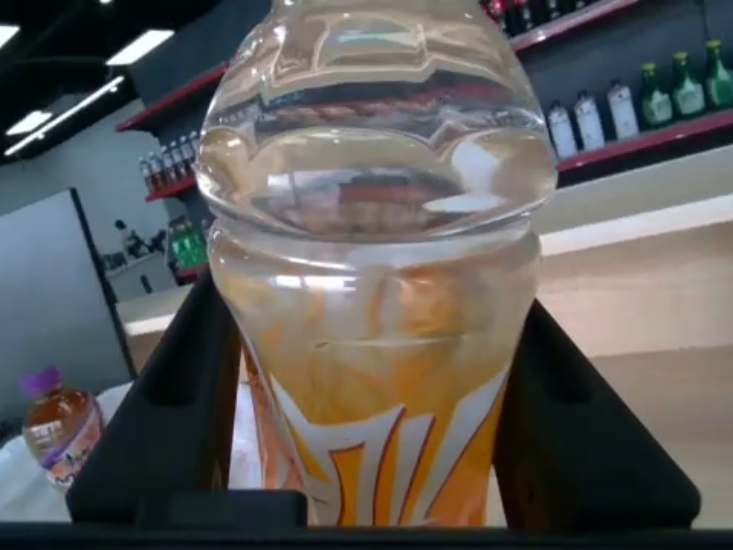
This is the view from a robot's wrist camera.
**The surface at column 588, row 58 to the surface at column 642, row 333, how far? (in feet) Answer in JSON.**
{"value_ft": 4.8}

**The surface at column 217, row 35 to the surface at column 674, row 109, how far? (in feet) Answer in JSON.**
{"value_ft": 5.2}

**The surface at column 45, row 153 to the surface at column 697, row 40, how far? (in feet) Answer in JSON.**
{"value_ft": 16.0}

**Please report the distance between the lens and the surface at column 45, row 153. (in feet) Answer in JSON.**
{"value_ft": 14.4}

**Is the surface at column 642, row 333 located more distant from the camera compared to the surface at column 217, row 35? Answer in JSON.**
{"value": false}

